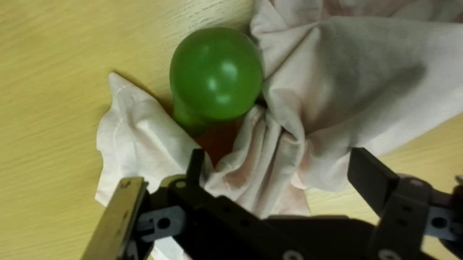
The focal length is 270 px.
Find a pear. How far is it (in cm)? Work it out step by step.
Location: (217, 74)
Edge pixels: (211, 27), (220, 122)
Size in the image = sqrt((220 - 211)**2 + (122 - 27)**2) = 95 px
Physical size ~ 6.1 cm
Depth = focal length * physical size / size in the image = 270 * 6.1 / 95 = 17.3 cm
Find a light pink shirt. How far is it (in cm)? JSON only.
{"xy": [318, 90], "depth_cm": 19.1}
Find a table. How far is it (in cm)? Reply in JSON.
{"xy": [54, 118], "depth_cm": 25.8}
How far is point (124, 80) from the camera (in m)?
0.227
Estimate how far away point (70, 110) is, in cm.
25.3
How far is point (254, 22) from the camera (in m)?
0.184
